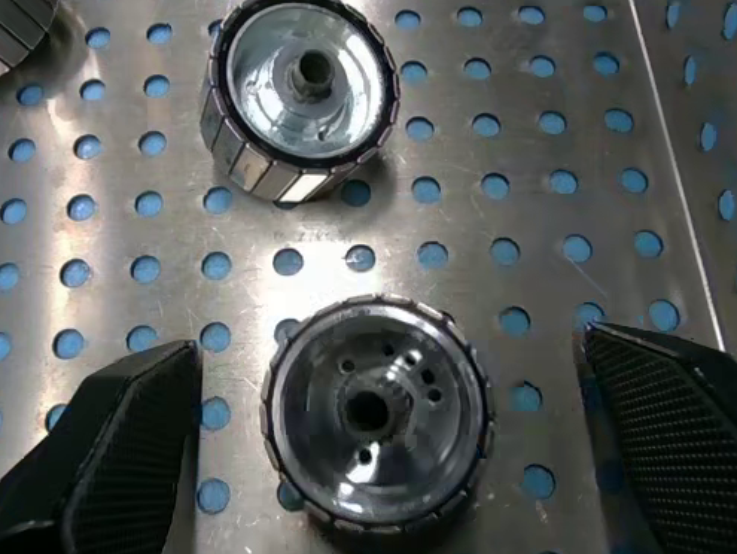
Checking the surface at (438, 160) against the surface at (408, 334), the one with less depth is the surface at (408, 334).
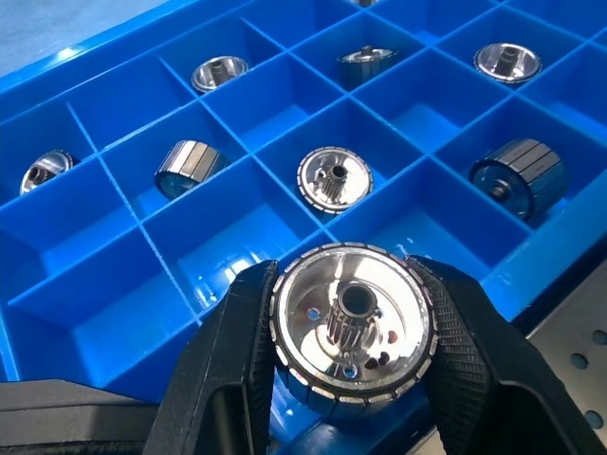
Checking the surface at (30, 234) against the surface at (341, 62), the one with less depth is the surface at (30, 234).
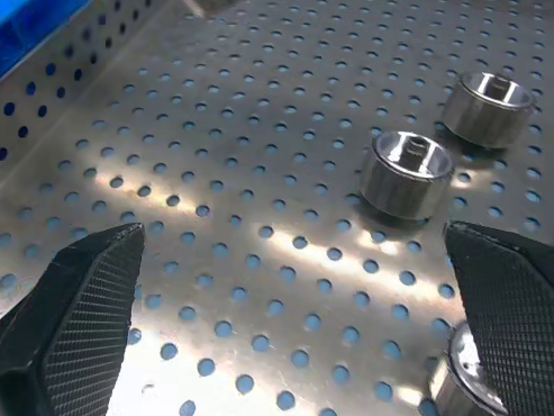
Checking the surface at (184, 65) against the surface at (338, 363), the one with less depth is the surface at (338, 363).
